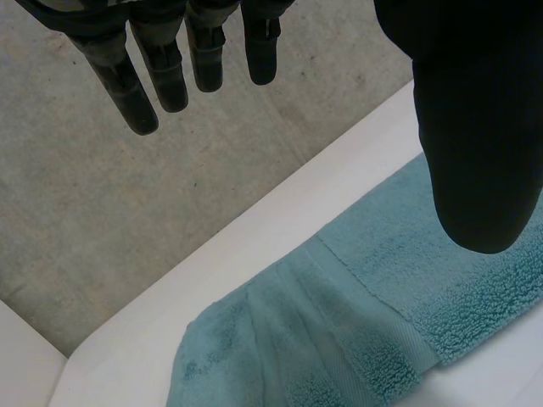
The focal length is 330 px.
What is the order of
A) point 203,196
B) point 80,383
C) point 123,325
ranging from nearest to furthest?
point 80,383 < point 123,325 < point 203,196

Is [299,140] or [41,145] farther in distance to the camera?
[299,140]

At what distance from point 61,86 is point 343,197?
477 mm

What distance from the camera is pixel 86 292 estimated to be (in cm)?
57.6

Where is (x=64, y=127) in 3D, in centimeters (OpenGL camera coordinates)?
(-33.9, 12.8, -53.7)

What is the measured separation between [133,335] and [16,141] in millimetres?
354

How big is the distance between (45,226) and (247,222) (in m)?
0.334

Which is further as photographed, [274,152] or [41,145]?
[274,152]

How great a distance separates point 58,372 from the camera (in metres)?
0.512

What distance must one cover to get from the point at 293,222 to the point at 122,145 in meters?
0.327

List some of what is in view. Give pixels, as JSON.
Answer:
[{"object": "towel", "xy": [382, 322]}]

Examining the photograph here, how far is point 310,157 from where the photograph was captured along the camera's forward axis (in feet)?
2.296

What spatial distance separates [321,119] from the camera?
0.700 meters

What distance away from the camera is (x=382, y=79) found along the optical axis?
0.742 meters

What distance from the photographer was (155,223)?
604 mm

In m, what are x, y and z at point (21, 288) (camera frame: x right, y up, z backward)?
(-0.411, -0.135, -0.541)

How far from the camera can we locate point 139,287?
60.5 cm

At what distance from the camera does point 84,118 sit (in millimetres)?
546
